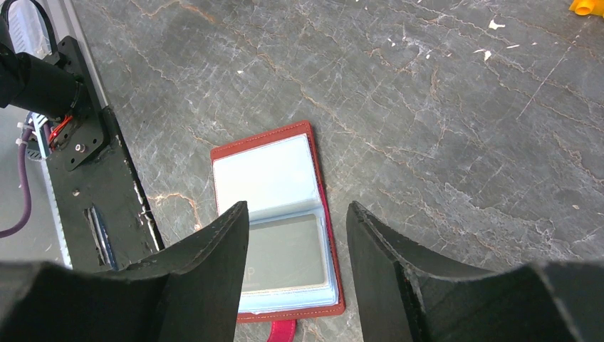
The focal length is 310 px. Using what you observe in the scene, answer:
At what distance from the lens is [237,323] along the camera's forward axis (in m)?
0.263

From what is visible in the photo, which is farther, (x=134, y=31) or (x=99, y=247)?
(x=134, y=31)

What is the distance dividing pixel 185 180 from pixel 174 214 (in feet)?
0.119

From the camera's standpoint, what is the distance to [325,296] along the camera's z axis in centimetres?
23.1

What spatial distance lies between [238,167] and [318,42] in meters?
0.139

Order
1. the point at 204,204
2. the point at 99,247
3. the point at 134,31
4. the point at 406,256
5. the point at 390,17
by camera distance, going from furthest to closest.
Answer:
the point at 134,31, the point at 99,247, the point at 204,204, the point at 390,17, the point at 406,256

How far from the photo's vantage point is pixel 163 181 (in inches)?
12.77

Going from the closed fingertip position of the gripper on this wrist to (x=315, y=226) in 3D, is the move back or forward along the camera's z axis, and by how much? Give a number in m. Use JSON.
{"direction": "forward", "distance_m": 0.095}

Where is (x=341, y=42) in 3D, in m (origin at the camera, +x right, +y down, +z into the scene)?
(0.038, -0.118, 0.280)

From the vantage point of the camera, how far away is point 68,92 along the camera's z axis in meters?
0.370

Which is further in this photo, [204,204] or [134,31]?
[134,31]

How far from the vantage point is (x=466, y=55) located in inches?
9.38

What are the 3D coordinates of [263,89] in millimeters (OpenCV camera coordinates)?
(-36, -81, 301)

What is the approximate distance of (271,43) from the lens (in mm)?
309

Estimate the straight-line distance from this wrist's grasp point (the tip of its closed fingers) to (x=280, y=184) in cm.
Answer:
11.3

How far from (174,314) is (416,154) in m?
0.214

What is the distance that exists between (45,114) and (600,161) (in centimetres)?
53.4

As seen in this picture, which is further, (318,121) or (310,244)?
(318,121)

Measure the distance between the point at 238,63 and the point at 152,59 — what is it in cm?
12.6

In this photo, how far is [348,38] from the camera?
0.278 meters

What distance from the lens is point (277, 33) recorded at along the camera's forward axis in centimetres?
30.9

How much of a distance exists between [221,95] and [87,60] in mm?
242

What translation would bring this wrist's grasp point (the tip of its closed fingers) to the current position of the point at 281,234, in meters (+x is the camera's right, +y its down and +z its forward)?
(-0.014, 0.034, 0.104)

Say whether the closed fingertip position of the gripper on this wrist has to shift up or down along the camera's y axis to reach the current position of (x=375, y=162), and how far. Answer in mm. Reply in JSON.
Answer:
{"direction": "up", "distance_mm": 24}

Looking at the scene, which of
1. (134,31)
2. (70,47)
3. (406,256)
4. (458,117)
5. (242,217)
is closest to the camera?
(406,256)

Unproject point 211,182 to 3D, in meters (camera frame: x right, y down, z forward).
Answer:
(-0.087, 0.010, 0.302)

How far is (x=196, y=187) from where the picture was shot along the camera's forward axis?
30.8 cm
